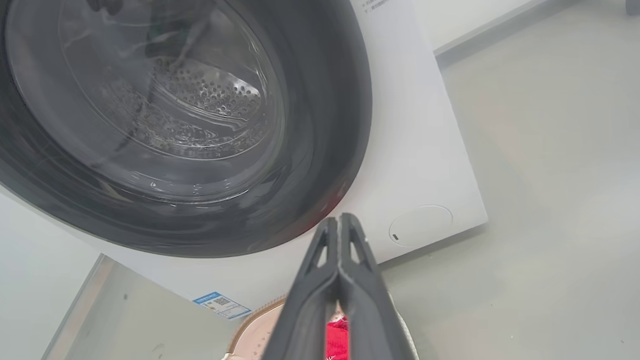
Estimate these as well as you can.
Prompt: Compute the norm of the vector from the surface at column 341, row 37 to the surface at column 476, row 228.
1: 238 mm
2: 427 mm
Response: 2: 427 mm

Prompt: Let me know the depth of the surface at column 341, row 37.
1: 137 mm
2: 419 mm
3: 199 mm
4: 289 mm
Response: 4: 289 mm

Prompt: need distance the surface at column 202, row 173 to the surface at column 512, row 222
1: 793 mm
2: 327 mm
3: 509 mm
Response: 3: 509 mm

Prompt: Who's closer to the camera, the surface at column 512, row 222 or the surface at column 634, row 273?
1: the surface at column 512, row 222
2: the surface at column 634, row 273
Response: 2: the surface at column 634, row 273

Prompt: i need the depth for the surface at column 430, row 235
1: 268 mm
2: 63 mm
3: 553 mm
4: 130 mm
Response: 3: 553 mm

Prompt: How far away from the viewer does the surface at column 476, row 228 sit?
1: 233 mm
2: 357 mm
3: 546 mm
4: 152 mm
Response: 3: 546 mm

